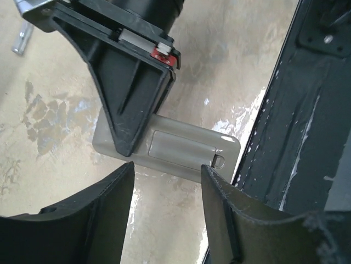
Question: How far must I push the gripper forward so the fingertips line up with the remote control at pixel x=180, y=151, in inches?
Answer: About 1.1 inches

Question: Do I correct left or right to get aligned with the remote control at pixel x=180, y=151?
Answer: Right

